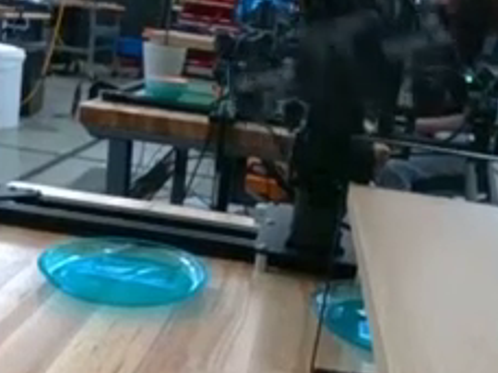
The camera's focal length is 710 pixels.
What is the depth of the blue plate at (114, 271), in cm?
67.2
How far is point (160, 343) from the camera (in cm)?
56.3
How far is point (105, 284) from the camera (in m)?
0.647
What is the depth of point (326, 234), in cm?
75.0
